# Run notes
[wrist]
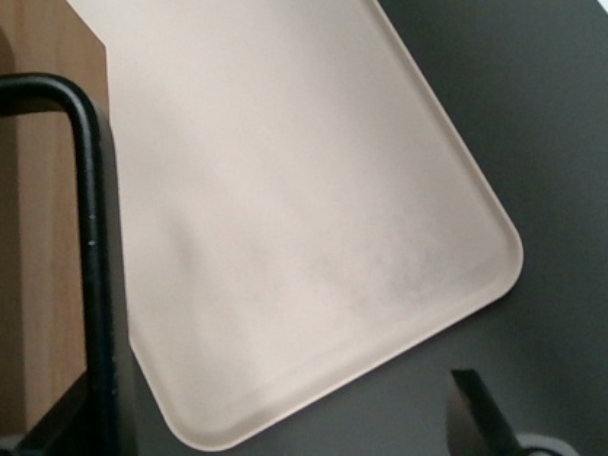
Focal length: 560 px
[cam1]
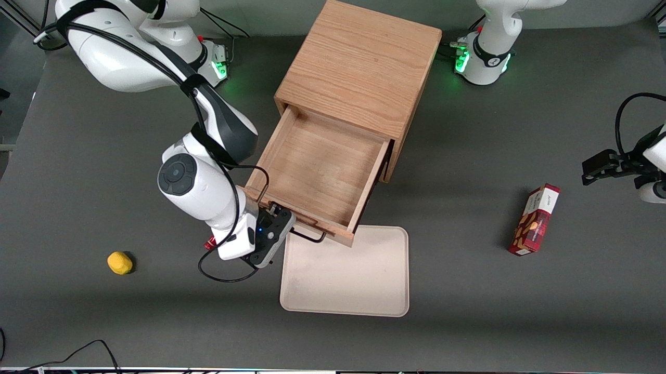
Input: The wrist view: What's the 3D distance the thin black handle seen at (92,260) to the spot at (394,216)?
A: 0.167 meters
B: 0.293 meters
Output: B
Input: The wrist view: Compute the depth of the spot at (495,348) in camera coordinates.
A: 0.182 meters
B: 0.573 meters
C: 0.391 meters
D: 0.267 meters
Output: C
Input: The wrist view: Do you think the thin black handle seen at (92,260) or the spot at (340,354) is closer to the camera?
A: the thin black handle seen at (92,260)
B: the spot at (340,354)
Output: A
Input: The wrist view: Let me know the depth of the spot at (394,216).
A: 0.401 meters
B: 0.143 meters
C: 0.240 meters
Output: A
